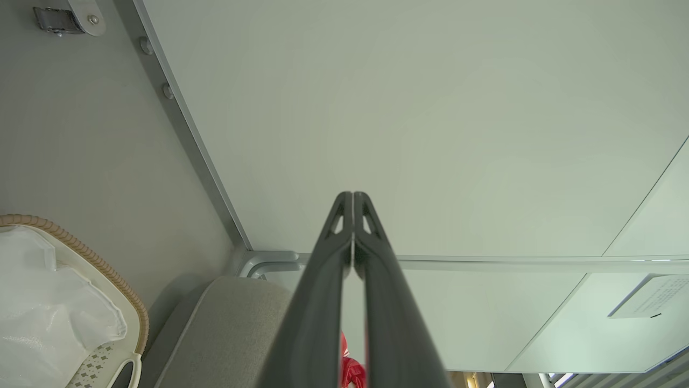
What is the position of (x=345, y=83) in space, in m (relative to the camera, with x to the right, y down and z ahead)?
(0.000, -0.208, 0.530)

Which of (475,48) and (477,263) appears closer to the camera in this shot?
(475,48)

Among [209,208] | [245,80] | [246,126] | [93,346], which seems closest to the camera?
[93,346]

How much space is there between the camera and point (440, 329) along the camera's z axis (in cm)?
108.6

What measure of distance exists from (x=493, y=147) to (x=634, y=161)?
12.40 inches

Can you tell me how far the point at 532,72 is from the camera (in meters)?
0.471

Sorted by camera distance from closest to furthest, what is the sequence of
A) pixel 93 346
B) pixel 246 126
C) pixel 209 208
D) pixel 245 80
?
pixel 93 346, pixel 245 80, pixel 246 126, pixel 209 208

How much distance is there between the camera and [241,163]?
0.675m

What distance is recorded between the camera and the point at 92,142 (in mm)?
452

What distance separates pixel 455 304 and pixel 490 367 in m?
0.611

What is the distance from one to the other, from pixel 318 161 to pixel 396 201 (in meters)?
0.238

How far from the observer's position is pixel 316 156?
0.643 meters

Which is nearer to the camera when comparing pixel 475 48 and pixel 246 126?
pixel 475 48

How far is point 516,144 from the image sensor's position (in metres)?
0.563

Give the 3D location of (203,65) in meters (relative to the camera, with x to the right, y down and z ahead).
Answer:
(-0.294, -0.249, 0.530)

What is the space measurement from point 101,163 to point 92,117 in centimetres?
8.4

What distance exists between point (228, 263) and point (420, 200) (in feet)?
2.173

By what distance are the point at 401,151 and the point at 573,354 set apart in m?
1.309

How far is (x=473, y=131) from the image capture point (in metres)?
0.558

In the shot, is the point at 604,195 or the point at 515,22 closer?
the point at 515,22

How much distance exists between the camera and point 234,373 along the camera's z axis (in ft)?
1.561

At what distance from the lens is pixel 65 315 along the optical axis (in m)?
0.348

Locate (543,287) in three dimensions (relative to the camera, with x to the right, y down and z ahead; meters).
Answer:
(0.663, 0.342, 0.854)
